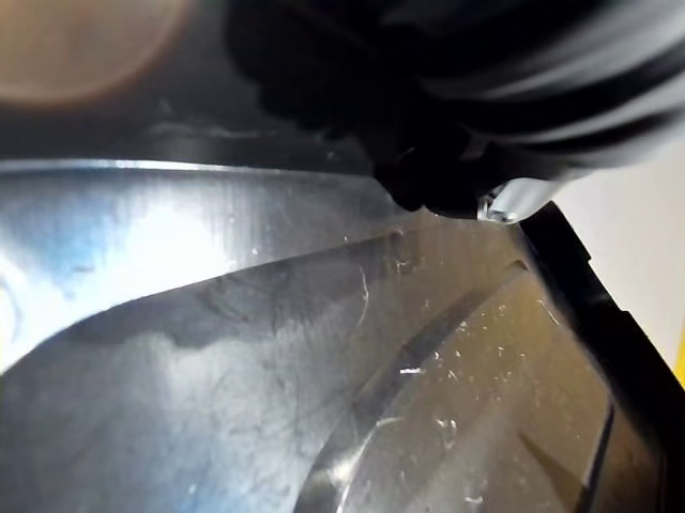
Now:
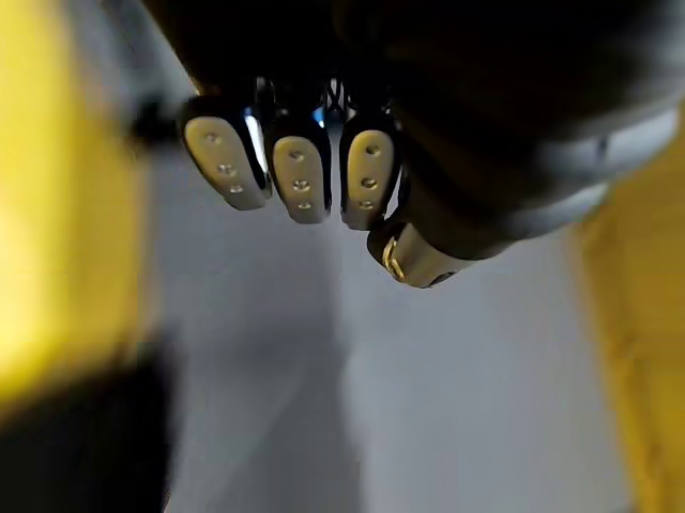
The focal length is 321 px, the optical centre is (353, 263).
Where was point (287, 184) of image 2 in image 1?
moved
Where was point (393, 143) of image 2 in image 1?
on the gripper
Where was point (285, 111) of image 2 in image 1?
moved
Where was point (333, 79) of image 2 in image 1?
on the gripper
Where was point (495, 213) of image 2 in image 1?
on the gripper
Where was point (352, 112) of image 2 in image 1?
on the gripper
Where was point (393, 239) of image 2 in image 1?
on the gripper
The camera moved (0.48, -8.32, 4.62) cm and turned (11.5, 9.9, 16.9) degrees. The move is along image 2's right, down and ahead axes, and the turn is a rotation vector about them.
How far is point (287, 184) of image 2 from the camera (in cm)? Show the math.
In image 1: it moved, so can't triangulate
Depth: about 9.7 cm
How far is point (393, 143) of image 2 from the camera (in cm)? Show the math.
In image 1: it moves with the camera, so can't triangulate
Depth: about 8.7 cm
